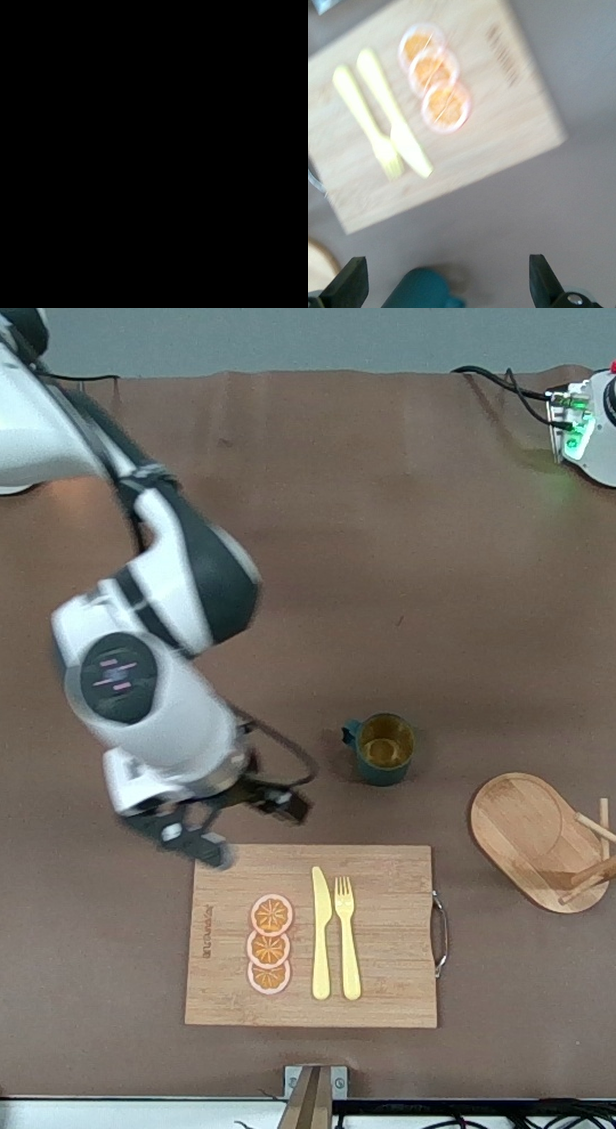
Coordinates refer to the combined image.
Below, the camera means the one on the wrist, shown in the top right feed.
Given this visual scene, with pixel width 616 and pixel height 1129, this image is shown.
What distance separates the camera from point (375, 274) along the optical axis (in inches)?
16.46

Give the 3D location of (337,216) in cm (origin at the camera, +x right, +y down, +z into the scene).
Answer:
(-18.7, 9.4, 41.3)

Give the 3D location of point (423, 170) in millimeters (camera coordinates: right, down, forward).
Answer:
(-47, 20, 342)

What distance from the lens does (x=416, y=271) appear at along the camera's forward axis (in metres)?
0.399

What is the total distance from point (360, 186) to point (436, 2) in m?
0.244

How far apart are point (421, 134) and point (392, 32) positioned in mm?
119

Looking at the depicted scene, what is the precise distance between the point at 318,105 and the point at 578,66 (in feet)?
1.044

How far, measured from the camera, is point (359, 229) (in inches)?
15.83

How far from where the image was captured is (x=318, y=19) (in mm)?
354

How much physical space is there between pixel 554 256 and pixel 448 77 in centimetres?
25.5

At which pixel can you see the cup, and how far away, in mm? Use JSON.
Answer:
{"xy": [412, 305], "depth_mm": 322}

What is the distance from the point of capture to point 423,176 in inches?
13.57

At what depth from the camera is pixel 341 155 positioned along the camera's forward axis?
0.365 meters

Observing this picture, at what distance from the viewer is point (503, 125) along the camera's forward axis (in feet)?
1.013

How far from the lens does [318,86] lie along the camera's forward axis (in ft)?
1.147

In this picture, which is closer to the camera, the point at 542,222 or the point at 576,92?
the point at 576,92

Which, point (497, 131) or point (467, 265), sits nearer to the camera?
point (497, 131)

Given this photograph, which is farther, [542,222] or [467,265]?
[467,265]
